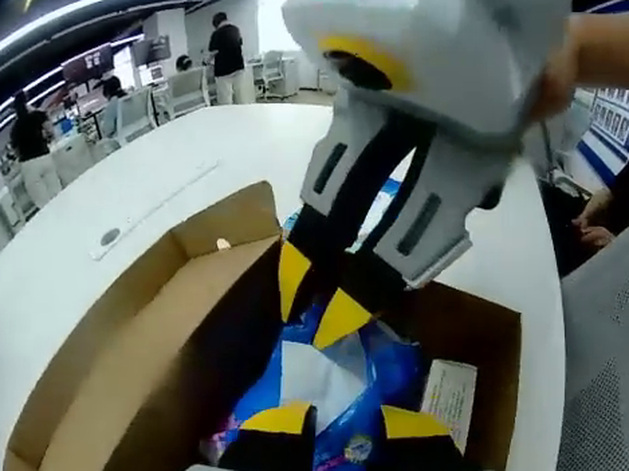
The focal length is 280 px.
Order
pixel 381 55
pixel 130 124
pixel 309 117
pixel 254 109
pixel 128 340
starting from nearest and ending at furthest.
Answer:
1. pixel 381 55
2. pixel 128 340
3. pixel 309 117
4. pixel 254 109
5. pixel 130 124

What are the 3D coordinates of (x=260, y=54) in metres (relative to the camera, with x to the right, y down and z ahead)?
(-0.958, -3.013, 3.927)

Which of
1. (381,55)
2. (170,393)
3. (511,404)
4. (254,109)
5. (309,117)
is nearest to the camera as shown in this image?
(381,55)

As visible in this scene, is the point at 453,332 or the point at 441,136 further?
the point at 453,332

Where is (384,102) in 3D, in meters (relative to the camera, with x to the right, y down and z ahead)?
(0.026, -0.054, 0.102)

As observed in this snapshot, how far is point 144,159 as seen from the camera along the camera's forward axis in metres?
0.625

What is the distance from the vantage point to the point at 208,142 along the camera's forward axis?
2.048 feet

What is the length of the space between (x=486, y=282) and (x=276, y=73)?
4.578 metres

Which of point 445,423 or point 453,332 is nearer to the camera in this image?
point 445,423

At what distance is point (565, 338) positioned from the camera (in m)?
0.195

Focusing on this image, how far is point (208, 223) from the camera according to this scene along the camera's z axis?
23.1 centimetres

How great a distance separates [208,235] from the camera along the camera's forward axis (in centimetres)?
23.6

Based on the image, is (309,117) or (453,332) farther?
(309,117)

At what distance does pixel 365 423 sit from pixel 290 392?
0.039 meters

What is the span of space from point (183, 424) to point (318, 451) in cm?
7.4

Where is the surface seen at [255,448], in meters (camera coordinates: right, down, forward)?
(-0.017, 0.055, 0.058)

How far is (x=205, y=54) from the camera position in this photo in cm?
252.4

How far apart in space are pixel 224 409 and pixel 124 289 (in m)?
0.156

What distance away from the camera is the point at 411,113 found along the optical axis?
97mm

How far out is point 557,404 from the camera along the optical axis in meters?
0.135

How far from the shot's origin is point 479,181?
87 mm

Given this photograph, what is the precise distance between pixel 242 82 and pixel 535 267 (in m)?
3.638

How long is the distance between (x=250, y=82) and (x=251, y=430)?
3.916m
